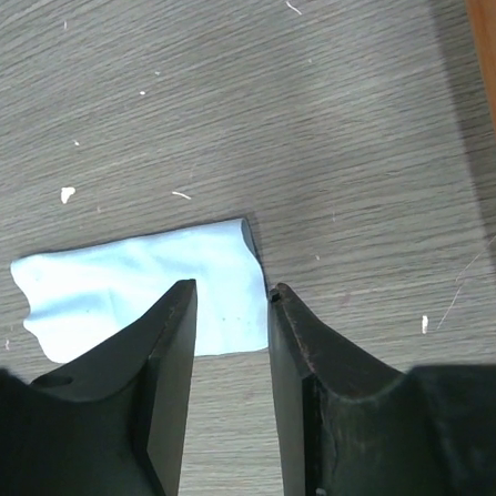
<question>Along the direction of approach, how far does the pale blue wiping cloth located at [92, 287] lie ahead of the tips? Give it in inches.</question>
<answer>2.3</answer>
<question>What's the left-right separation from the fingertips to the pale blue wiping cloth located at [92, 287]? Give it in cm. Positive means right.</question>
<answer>-7.3</answer>
